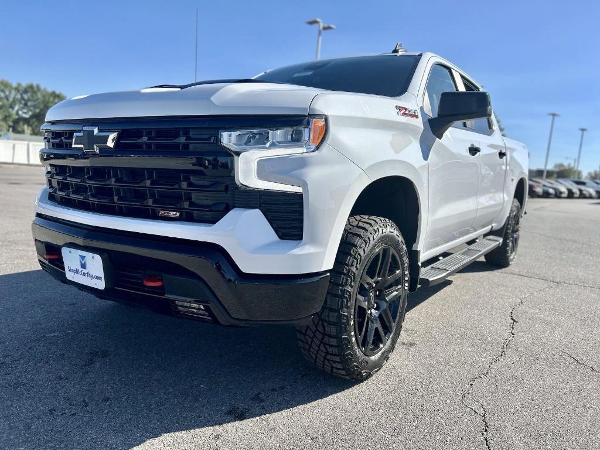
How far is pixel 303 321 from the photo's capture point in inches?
85.0

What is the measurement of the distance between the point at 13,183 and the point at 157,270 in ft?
45.8

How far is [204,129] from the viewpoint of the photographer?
2.04 m

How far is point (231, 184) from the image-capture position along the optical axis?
6.48 feet

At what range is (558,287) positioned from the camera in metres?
4.79

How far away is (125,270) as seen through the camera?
89.0 inches

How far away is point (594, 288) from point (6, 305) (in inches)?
208

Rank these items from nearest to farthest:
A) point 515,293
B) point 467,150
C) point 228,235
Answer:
point 228,235
point 467,150
point 515,293

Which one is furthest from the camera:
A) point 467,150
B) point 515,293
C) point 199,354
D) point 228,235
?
point 515,293

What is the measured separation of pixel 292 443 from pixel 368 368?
0.66m

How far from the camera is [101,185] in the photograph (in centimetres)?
231

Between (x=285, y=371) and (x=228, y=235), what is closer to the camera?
(x=228, y=235)

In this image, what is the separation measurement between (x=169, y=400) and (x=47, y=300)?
1.81m

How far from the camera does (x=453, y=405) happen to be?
92.6 inches

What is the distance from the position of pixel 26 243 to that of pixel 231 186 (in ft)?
14.7

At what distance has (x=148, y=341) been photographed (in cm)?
294

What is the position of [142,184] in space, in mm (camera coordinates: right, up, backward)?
(-721, 184, -2172)

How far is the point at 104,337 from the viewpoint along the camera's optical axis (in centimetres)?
297

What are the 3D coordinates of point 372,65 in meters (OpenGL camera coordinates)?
(0.53, 1.17, -3.46)

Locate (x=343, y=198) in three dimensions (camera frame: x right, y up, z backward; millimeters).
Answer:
(197, 122, -2166)

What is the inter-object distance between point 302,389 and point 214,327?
966 mm

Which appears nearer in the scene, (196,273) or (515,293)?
(196,273)

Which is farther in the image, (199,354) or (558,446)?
(199,354)
